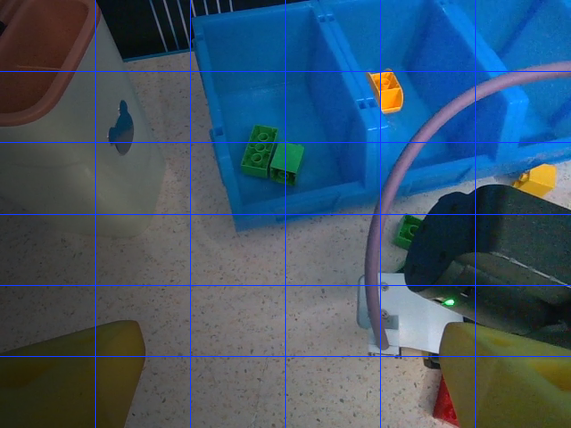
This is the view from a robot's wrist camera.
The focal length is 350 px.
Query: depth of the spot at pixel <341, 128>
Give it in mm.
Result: 395 mm
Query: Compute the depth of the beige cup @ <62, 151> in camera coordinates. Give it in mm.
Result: 247 mm
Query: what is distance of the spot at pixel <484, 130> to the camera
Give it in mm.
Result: 386 mm
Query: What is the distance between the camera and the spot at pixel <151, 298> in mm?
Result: 365 mm
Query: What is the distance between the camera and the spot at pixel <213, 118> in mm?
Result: 335 mm
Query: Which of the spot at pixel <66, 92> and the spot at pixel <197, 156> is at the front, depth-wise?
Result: The spot at pixel <66, 92>
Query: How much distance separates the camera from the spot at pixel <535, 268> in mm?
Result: 137 mm
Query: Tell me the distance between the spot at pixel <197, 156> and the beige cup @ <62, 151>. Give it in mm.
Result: 207 mm
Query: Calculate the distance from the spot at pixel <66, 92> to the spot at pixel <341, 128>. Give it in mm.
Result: 268 mm
